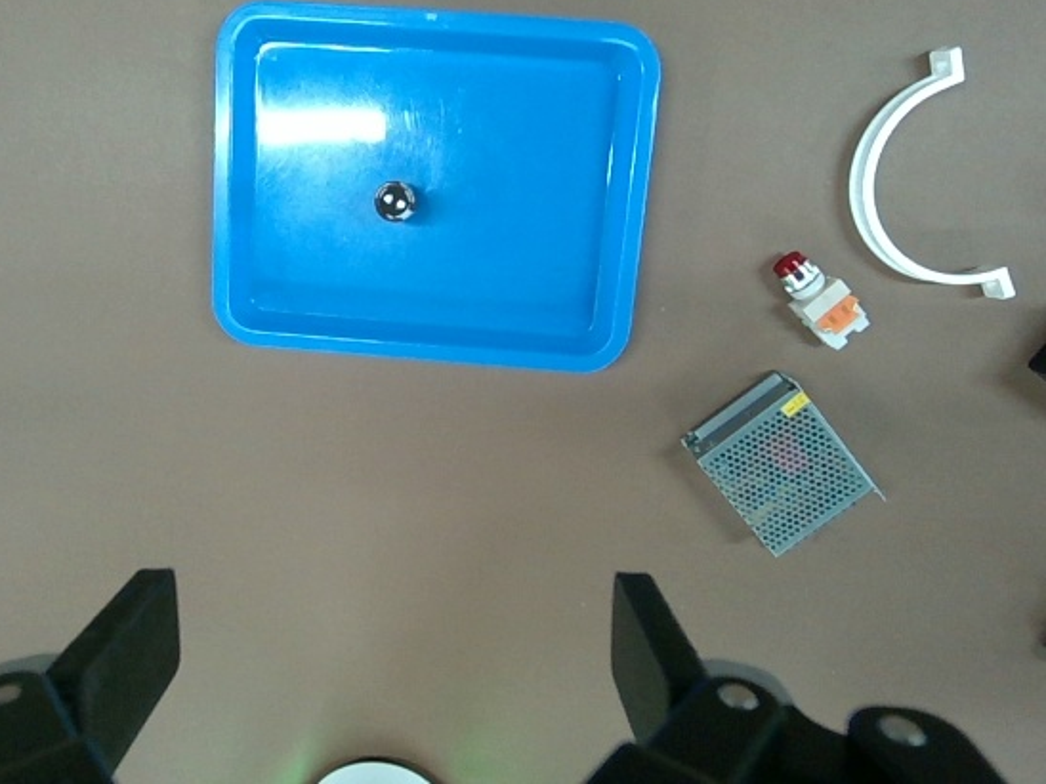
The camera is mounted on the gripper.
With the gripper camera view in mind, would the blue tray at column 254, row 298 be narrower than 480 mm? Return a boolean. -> True
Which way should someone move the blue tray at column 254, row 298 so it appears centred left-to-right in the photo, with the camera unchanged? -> Right.
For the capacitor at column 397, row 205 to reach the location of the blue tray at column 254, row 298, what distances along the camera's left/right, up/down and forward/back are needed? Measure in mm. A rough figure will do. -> Left by 123 mm / down by 66 mm / forward by 65 mm.
